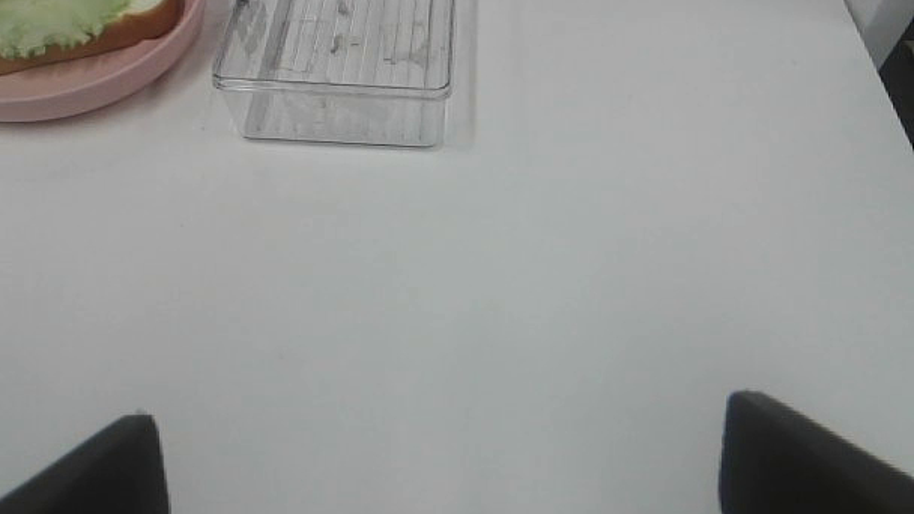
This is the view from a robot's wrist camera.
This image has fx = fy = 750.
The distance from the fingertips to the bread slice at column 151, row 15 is 44.8 cm.
